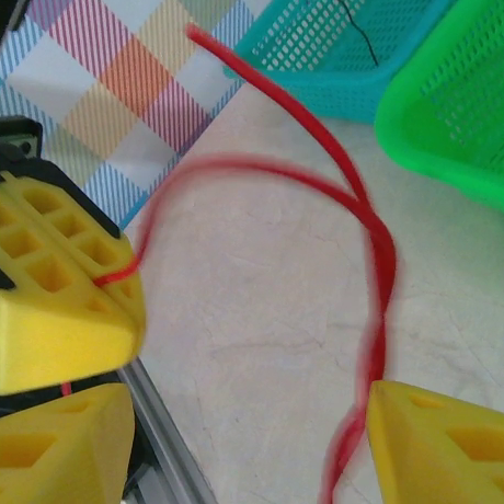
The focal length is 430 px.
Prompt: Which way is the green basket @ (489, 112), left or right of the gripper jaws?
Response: Right

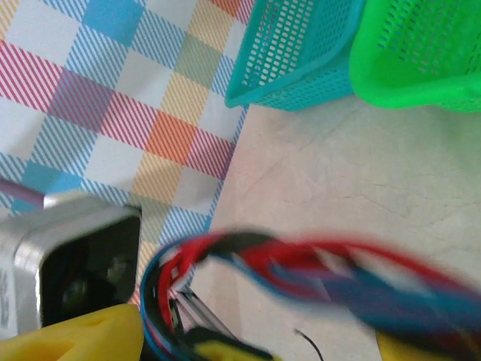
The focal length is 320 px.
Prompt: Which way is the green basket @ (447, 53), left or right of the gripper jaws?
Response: Right

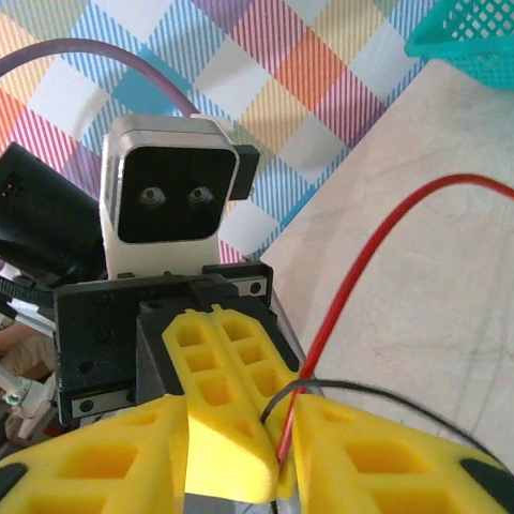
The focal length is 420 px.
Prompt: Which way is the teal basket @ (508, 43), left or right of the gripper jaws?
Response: Right

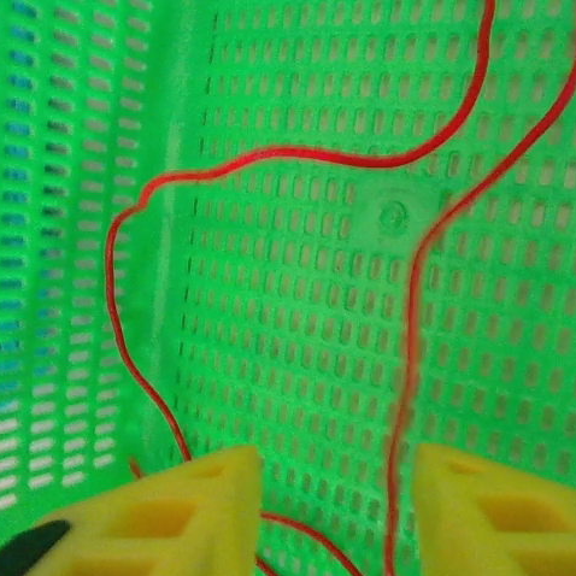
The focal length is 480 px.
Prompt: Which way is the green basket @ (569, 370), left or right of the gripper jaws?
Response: Right

